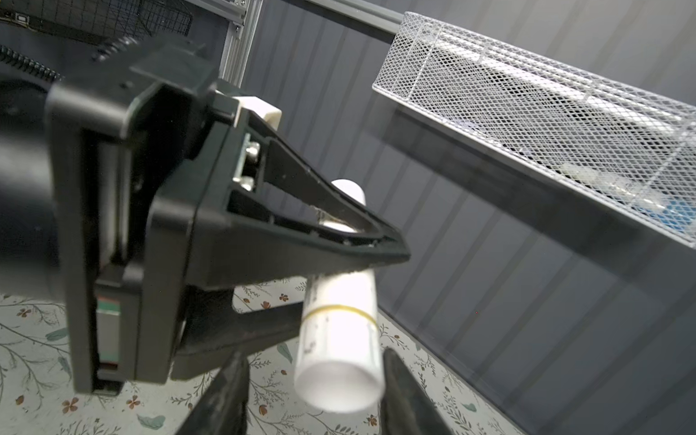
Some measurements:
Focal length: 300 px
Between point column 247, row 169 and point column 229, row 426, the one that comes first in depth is point column 229, row 426.
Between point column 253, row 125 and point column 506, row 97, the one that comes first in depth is point column 253, row 125.
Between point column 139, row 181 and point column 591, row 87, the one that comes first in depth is point column 139, row 181.
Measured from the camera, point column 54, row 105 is 2 inches away.
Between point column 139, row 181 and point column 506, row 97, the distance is 18 inches.
